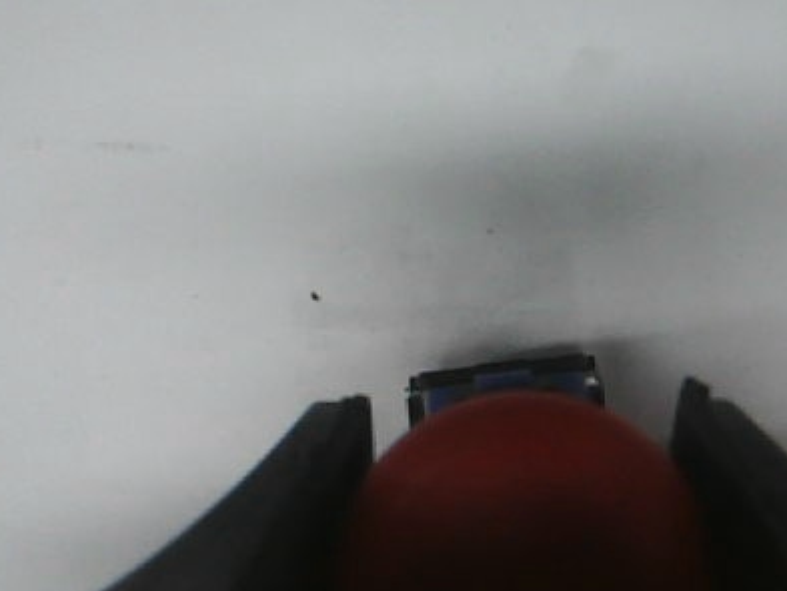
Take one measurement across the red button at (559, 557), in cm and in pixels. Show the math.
Physical size: about 3.6 cm
Endpoints: (343, 557), (699, 557)
Apparent size = 699 - 343 = 356 px
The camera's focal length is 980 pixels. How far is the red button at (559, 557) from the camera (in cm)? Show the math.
Depth = focal length * physical size / apparent size = 980 * 3.6 / 356 = 9.9 cm
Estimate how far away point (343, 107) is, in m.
0.178
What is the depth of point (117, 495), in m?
0.172
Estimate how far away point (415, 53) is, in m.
0.179
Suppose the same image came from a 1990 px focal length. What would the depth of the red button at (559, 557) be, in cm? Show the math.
Depth = focal length * physical size / apparent size = 1990 * 3.6 / 356 = 20.1 cm
